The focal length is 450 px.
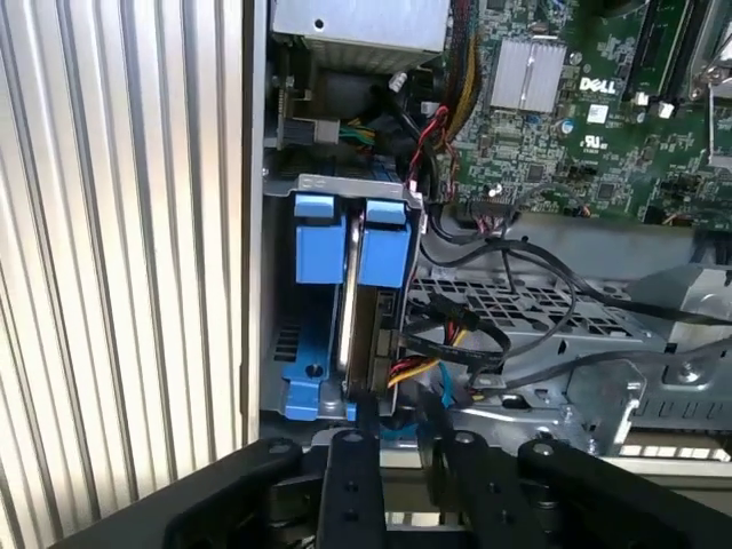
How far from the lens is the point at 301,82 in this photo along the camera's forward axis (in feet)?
0.664

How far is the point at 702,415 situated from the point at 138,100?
0.464 m

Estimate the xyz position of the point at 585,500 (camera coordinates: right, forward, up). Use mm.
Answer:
(44, 89, -44)

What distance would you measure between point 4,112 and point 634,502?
42.1 cm

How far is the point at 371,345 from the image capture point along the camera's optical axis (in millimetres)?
223

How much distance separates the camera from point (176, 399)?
41.9cm

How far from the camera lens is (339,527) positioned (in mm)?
74

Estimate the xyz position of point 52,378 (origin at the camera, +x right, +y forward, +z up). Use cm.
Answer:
(-28.3, 40.1, -8.8)

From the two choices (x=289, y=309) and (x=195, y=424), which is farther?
(x=195, y=424)

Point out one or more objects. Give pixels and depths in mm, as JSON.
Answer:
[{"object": "perforated metal cage", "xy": [538, 310], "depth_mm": 324}]

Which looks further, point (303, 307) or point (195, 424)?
point (195, 424)

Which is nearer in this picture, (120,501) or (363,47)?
(363,47)

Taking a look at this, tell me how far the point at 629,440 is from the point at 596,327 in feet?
0.276

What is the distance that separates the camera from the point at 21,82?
0.313 metres

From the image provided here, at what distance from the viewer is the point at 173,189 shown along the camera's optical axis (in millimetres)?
349

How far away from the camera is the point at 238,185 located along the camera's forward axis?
1.150ft

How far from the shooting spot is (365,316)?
219 mm

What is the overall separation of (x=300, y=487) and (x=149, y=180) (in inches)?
12.34
